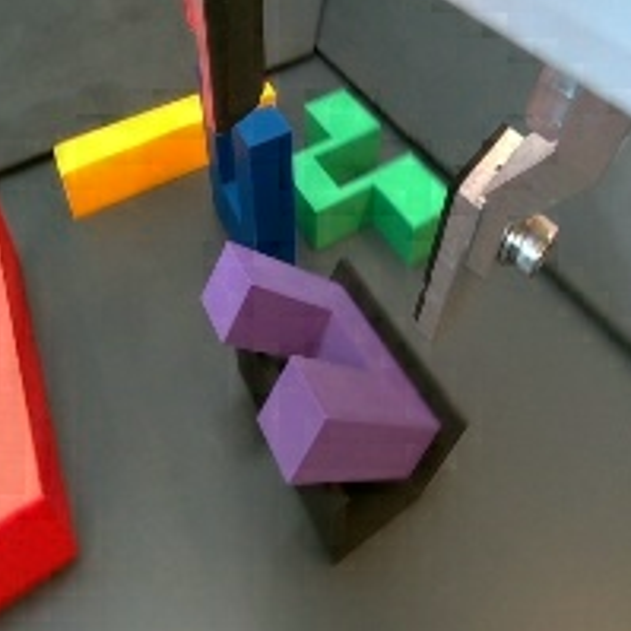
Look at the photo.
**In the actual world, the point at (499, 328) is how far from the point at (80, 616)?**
Roughly 0.294 meters

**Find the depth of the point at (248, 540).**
Roughly 0.275 meters

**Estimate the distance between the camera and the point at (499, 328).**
Roughly 0.359 meters

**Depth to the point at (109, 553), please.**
Roughly 0.269 meters

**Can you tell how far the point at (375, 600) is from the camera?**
Roughly 0.259 meters

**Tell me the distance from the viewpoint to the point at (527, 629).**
Roughly 0.253 meters

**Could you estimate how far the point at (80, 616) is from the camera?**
Roughly 0.251 meters

